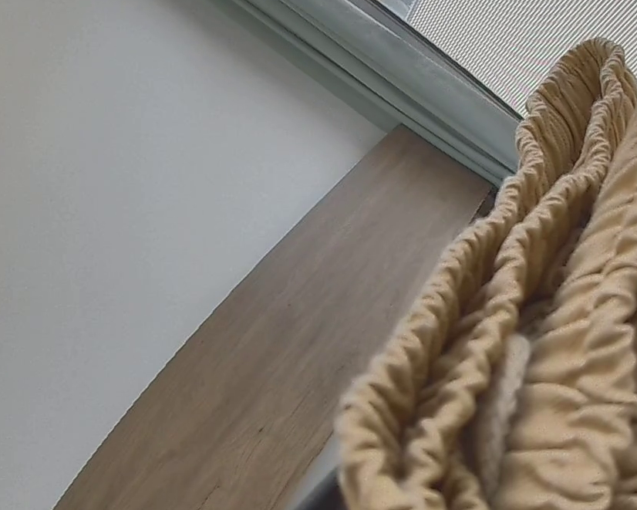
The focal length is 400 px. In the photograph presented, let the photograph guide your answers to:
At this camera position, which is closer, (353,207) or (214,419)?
(214,419)

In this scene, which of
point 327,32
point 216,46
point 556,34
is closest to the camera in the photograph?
point 556,34

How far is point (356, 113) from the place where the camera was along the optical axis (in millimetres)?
1372

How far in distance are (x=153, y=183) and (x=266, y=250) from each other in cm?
37.7

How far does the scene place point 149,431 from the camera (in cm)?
88.7

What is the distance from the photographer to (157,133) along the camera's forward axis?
121.5cm

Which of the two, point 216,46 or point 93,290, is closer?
point 93,290

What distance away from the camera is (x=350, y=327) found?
3.356 feet

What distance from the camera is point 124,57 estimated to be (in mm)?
1311

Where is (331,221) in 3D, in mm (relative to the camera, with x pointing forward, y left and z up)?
(1137, -34, 91)

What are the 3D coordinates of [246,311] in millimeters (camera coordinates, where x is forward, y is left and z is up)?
(1018, 178, -136)

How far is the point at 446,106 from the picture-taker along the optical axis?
1.09m

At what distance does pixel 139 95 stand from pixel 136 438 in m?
0.98

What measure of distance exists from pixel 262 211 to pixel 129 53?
781 millimetres

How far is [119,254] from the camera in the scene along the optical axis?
1.06 meters

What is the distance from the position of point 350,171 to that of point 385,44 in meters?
0.40

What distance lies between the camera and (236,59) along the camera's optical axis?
1.39 meters

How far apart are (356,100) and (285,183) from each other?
40.1 centimetres

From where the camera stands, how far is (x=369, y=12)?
1153mm

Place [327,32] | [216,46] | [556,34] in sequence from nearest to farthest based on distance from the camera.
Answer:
[556,34] → [327,32] → [216,46]

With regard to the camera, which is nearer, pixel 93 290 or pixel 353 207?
pixel 93 290

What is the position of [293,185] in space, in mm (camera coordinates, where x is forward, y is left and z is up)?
(1217, 79, 204)

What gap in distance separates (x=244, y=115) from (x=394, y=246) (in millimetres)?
648
